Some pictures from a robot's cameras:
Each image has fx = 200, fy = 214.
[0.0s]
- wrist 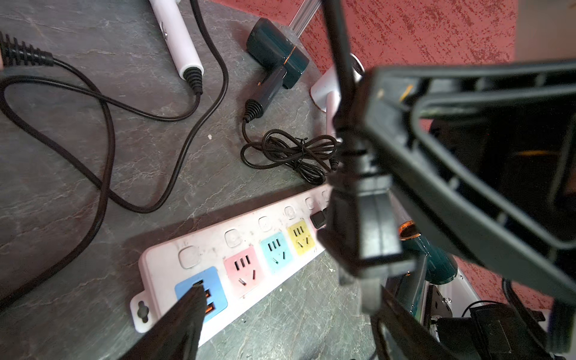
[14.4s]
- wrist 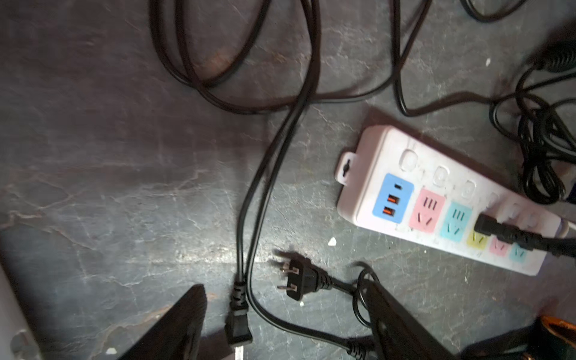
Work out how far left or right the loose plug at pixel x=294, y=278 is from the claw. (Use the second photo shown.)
right 0.8 cm

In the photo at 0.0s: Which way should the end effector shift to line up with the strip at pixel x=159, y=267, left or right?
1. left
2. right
1

